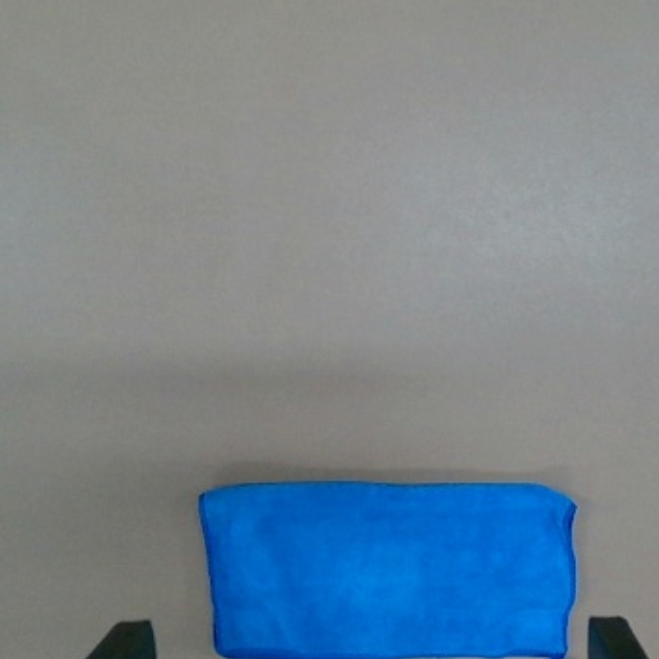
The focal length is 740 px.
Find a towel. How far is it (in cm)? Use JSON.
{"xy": [389, 569], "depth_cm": 59.3}
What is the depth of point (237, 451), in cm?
58.7
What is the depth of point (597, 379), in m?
0.575
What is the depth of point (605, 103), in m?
0.548
